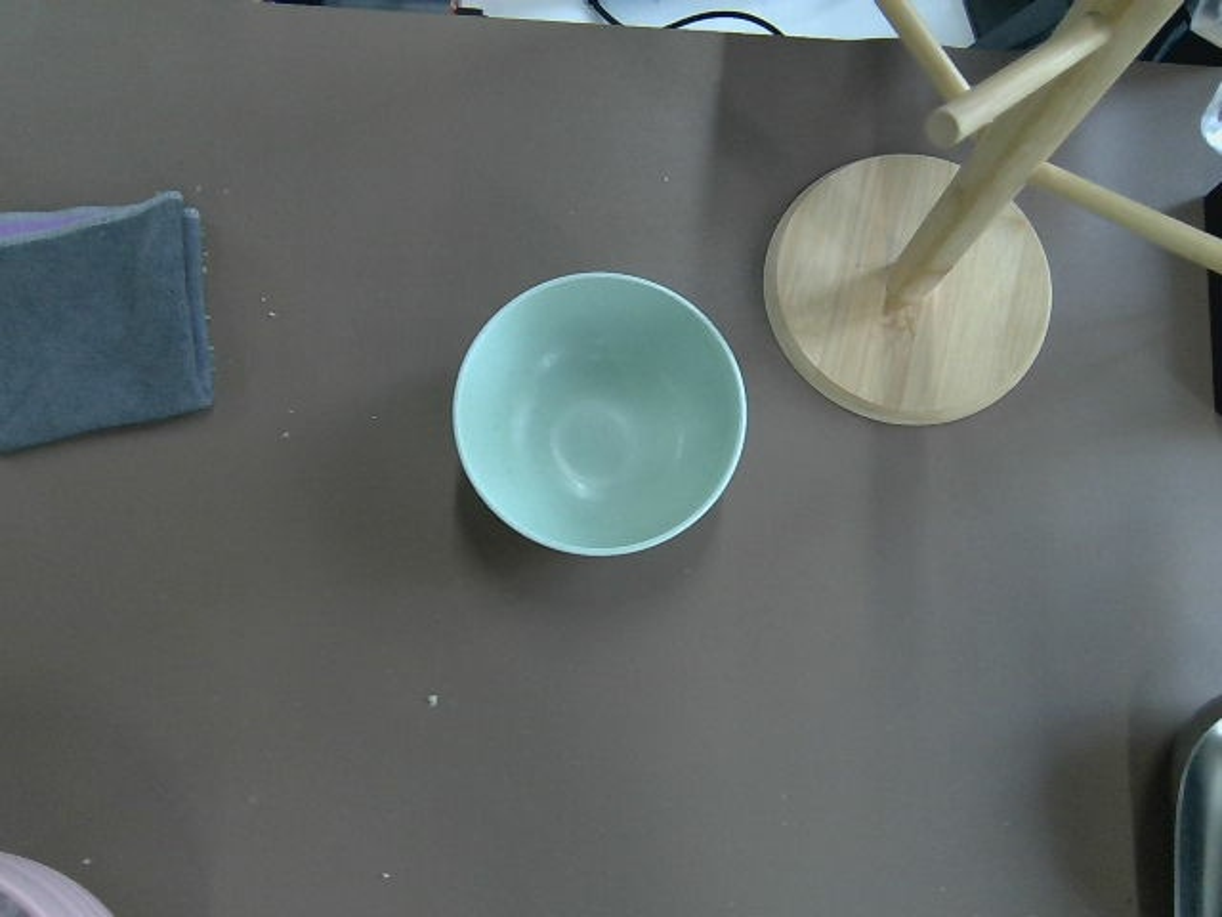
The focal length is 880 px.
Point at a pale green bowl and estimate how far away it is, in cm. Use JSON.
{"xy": [600, 400], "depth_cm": 45.0}
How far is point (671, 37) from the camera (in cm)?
50.8
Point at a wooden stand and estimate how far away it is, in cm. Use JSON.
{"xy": [905, 272], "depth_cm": 43.4}
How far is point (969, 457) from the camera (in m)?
0.455
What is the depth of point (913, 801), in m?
0.421
